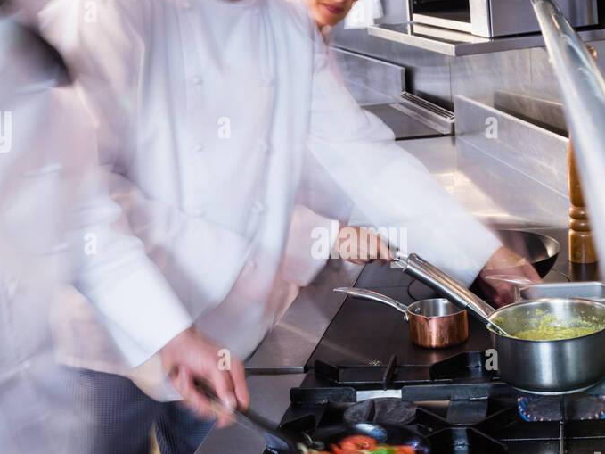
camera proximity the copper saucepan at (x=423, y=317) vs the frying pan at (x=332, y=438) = frying pan
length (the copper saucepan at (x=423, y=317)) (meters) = 0.24
